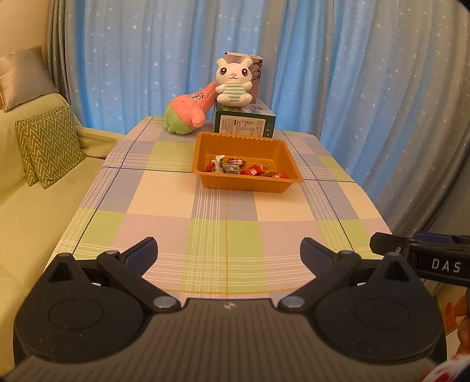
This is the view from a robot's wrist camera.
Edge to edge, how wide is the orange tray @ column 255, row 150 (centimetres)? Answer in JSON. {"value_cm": 27.6}
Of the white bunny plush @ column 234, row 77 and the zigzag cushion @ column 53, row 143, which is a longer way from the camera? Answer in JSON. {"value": "zigzag cushion"}
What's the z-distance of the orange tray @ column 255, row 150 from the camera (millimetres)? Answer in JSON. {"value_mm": 684}
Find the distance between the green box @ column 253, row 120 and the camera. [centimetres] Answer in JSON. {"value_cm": 71.2}
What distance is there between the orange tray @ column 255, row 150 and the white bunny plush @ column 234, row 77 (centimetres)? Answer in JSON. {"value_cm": 25.7}
